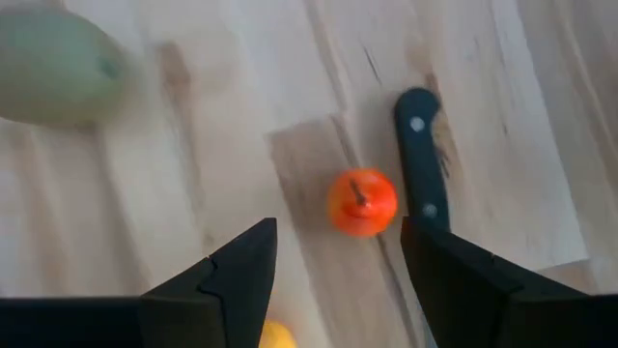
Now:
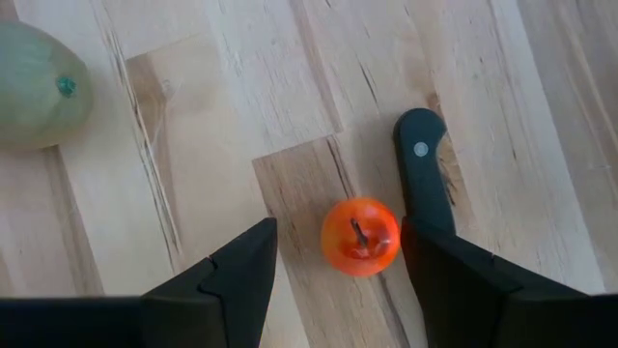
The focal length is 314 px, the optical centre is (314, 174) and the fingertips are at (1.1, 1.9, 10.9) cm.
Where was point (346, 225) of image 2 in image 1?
[348, 189]
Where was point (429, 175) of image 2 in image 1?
[424, 149]
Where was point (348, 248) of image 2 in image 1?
[350, 209]
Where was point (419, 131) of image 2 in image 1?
[416, 109]
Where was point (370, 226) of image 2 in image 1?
[370, 190]
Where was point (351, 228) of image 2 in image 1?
[353, 191]
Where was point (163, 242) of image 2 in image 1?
[189, 209]
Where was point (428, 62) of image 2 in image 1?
[427, 44]
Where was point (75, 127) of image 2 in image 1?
[112, 104]
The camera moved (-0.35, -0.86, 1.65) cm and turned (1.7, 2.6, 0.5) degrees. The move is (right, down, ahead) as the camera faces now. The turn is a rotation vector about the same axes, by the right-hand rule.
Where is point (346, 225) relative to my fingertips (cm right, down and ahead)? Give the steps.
In image 1: (348, 189)
Lens distortion: small
Without the rotation = (348, 189) rotated by (-1.7, -2.6, -0.5) degrees = (334, 198)
Disparity in y = 198 - 225 = -27 px
Pixels from centre = 198 - 174 = 24 px
Depth = (focal length · move down - pixels from centre · move ahead) / disparity = (314 · (-0.86) - 24 · 1.65) / (-27) = (-270.04 - 39.6) / (-27) = -309.64 / (-27) = 11.5 cm
Right of the camera = (x - centre x) · depth / focal length = (346 - 314) · 11.5 / 314 = 1.2 cm
Down from the camera = (y - centre y) · depth / focal length = (225 - 174) · 11.5 / 314 = 1.9 cm
From the fingertips = (right, down, depth) - fingertips = (1.2, 1.9, 11.5) - (1.1, 1.9, 10.9) = (0.1, 0.0, 0.6) cm
Between the fingers? maybe
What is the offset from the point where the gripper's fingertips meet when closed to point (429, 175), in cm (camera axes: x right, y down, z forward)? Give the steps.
In image 1: (424, 149)
Lens distortion: small
Without the rotation = (424, 149) rotated by (-1.7, -2.6, -0.5) degrees = (408, 158)
Disparity in x = 408 - 429 = -21 px
Pixels from centre = 408 - 314 = 94 px
Depth = (focal length · move right - pixels from centre · move ahead) / disparity = (314 · (-0.35) - 94 · 1.65) / (-21) = (-109.9 - 155.1) / (-21) = -265 / (-21) = 12.6 cm
Right of the camera = (x - centre x) · depth / focal length = (429 - 314) · 12.6 / 314 = 4.6 cm
Down from the camera = (y - centre y) · depth / focal length = (175 - 174) · 12.6 / 314 = 0.0 cm
From the fingertips = (right, down, depth) - fingertips = (4.6, 0.0, 12.6) - (1.1, 1.9, 10.9) = (3.5, -1.9, 1.7) cm
Between the fingers? no
